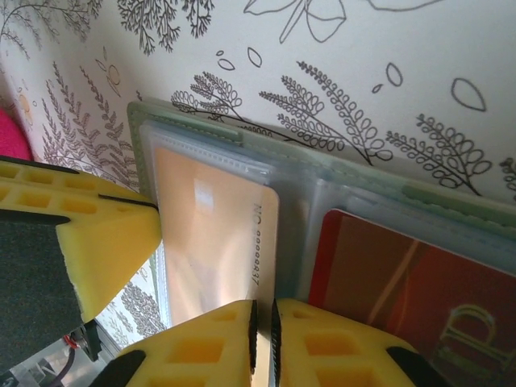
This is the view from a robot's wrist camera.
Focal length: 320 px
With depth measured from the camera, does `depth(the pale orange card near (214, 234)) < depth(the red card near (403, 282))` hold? No.
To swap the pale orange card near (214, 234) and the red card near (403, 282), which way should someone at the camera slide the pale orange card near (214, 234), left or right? Right.
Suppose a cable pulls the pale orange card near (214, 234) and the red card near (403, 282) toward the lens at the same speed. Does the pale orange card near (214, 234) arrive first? No.
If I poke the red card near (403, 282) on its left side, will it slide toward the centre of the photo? No.
